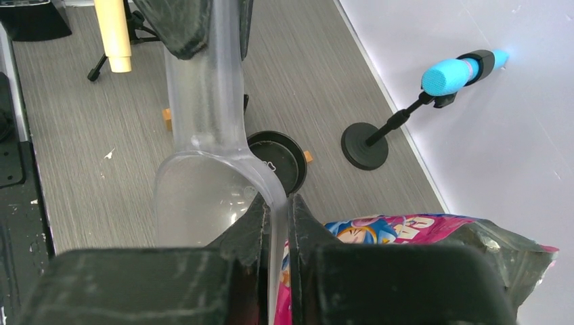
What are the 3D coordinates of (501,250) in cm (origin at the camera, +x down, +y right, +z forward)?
(7.6, 18.5, 25.2)

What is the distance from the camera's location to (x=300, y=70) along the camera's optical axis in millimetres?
674

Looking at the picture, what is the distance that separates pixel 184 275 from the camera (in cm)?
3.2

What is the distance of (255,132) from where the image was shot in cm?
58.8

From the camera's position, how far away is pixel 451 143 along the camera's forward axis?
627mm

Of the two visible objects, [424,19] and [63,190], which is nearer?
[63,190]

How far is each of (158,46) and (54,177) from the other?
31.2cm

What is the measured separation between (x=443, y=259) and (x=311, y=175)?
0.56 meters

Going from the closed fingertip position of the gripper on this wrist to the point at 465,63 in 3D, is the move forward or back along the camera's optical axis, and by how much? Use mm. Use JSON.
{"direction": "forward", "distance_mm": 239}

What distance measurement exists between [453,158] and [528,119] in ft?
0.53

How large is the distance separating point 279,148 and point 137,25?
347mm

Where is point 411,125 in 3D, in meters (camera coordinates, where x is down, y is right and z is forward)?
(-0.092, 0.299, 0.708)

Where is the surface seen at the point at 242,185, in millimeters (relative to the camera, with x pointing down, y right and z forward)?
(10, -22, 137)

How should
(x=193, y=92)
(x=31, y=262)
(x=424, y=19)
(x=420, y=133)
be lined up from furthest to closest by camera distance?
(x=420, y=133), (x=424, y=19), (x=31, y=262), (x=193, y=92)

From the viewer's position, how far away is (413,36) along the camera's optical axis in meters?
0.64

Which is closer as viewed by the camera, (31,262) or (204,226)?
(204,226)

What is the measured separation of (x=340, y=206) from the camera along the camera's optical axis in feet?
1.93

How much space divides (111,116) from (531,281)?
2.045 ft

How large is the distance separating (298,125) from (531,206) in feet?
1.49

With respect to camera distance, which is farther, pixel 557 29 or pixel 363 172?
pixel 363 172

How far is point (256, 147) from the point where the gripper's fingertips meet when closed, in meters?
0.41

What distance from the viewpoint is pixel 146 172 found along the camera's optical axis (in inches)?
19.81

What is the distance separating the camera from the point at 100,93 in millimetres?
528

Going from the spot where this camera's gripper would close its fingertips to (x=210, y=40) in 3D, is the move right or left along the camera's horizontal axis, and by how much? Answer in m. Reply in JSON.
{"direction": "left", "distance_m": 0.024}

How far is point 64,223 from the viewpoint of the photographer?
1.457ft

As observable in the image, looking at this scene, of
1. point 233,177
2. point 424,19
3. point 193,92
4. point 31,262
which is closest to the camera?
point 193,92

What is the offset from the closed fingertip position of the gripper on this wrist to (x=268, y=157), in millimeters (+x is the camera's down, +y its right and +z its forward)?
(-28, -35, 400)
